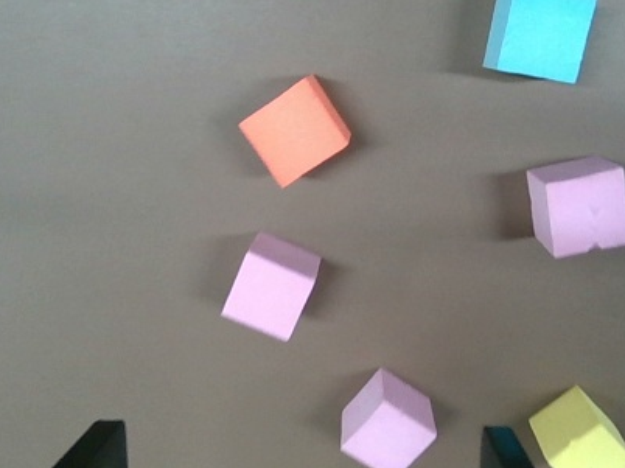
Query: Is the purple block @ <277, 277> narrow enough for a parallel gripper with a 100 millimetres stroke?
Result: Yes.
Query: Consider the yellow block @ <580, 440>. Is the purple block @ <277, 277> to its right or its left in the image?
Result: left
Query: In comparison with the purple block @ <277, 277>, is the pink block @ <387, 423> positioned left or right in the photo?
Result: right
Query: Is the pink block @ <387, 423> too wide to fit between gripper fingers that open to 33 millimetres?
Result: Yes.
